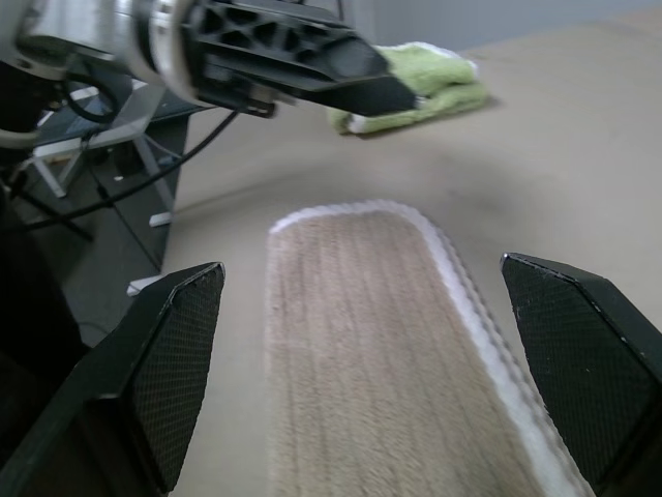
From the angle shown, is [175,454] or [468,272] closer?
[175,454]

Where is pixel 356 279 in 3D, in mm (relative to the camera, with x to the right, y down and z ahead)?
(17, 18, 229)

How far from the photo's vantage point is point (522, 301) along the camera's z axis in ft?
0.306

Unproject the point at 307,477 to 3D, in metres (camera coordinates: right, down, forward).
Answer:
(-0.007, 0.088, 0.155)

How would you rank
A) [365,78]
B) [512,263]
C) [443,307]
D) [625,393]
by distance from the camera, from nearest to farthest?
[625,393] < [512,263] < [365,78] < [443,307]

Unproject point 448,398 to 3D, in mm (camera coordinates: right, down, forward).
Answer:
(50, 62, 167)

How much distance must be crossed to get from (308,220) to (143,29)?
0.142 meters

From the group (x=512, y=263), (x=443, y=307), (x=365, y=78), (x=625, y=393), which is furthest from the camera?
(x=443, y=307)

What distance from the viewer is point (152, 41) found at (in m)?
0.202

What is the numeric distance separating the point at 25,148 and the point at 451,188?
0.300m

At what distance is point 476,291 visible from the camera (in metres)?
0.212

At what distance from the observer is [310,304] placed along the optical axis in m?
0.224

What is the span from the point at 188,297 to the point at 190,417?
0.022 meters

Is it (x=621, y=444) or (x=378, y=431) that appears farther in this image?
(x=378, y=431)

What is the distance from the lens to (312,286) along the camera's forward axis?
23.4 cm

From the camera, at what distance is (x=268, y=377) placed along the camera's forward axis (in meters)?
0.197

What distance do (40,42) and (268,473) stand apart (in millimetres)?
249

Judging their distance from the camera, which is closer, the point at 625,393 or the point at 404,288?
the point at 625,393

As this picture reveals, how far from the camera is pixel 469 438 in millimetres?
153

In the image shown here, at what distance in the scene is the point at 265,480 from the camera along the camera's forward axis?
0.524 feet

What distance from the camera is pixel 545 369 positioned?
0.272 feet

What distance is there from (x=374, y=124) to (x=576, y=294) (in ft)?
1.075

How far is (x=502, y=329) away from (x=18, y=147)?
32.3cm
